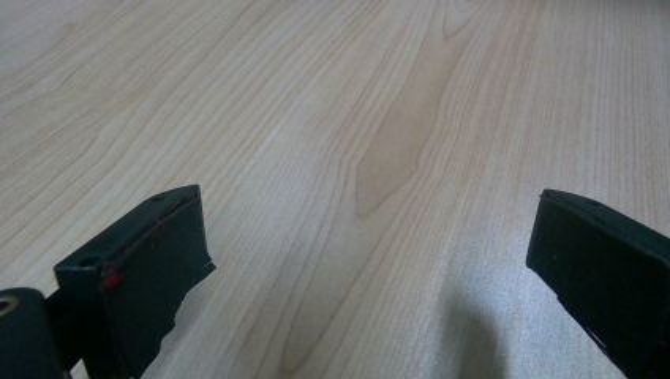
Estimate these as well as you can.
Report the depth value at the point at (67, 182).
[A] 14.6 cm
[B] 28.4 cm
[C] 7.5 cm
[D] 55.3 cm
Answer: [A] 14.6 cm
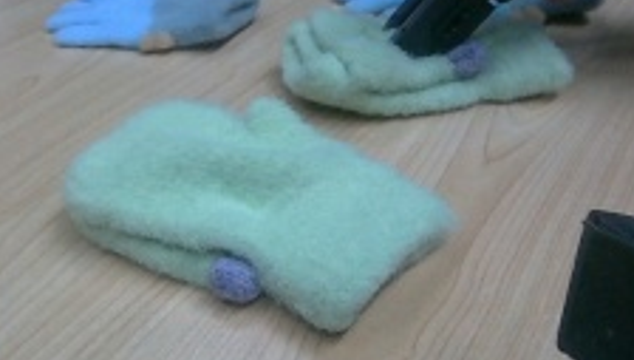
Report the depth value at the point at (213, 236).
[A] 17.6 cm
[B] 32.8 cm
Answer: [A] 17.6 cm
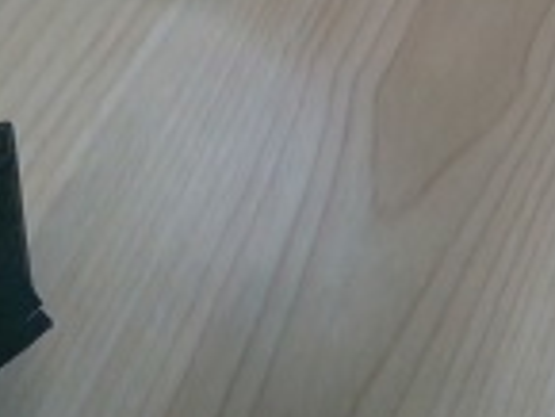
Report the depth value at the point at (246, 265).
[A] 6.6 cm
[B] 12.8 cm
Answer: [B] 12.8 cm
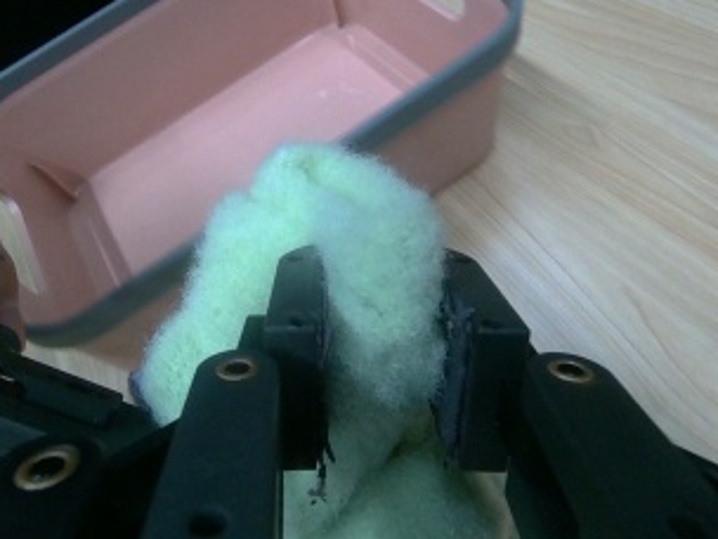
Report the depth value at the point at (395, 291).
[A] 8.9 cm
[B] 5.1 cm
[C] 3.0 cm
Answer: [A] 8.9 cm
